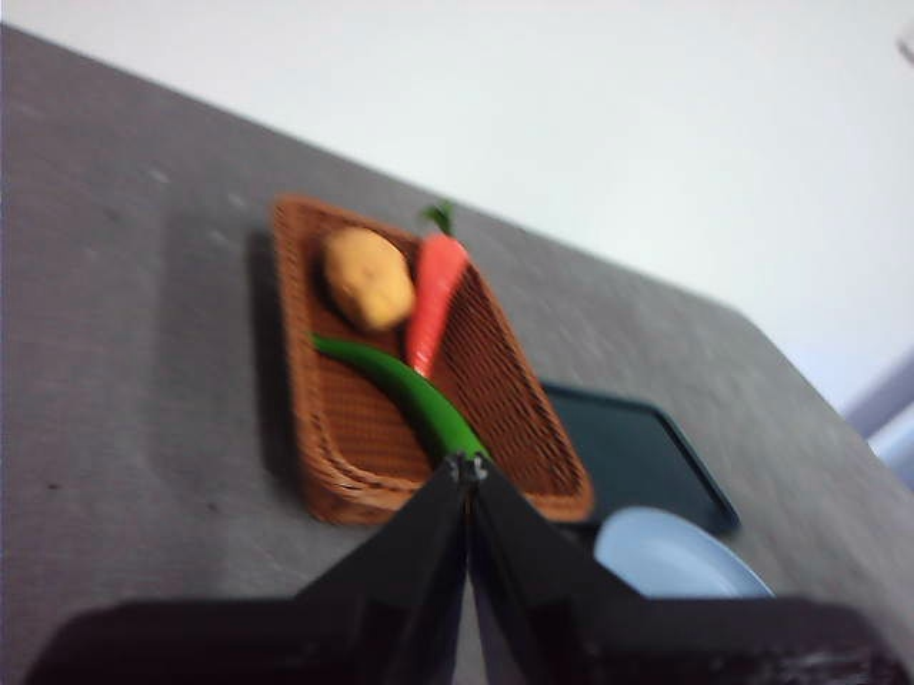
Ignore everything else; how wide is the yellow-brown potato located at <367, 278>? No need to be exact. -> I'd put it at 6cm.
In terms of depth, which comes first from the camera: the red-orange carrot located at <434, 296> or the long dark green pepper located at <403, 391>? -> The long dark green pepper, by the look of it.
